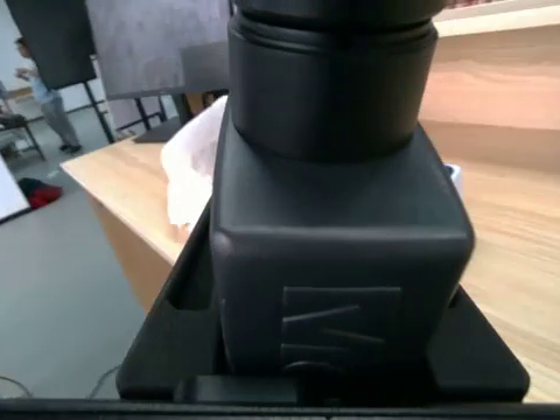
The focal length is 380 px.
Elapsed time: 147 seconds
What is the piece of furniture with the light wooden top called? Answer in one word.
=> Desk
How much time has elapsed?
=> The elapsed time is 147 seconds.
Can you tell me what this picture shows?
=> A black device with a boxy body and a round upper part fills the middle of the view, with a light wooden desk, a dark monitor and a person standing in the background of a room with a grey floor.
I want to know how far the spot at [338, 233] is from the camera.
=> Approximately 5.3 centimeters.
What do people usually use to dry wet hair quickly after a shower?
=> A hair dryer
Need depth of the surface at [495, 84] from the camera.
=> Somewhere near 57.5 centimeters.
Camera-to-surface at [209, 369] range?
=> It's roughly 6.7 centimeters from the lens.
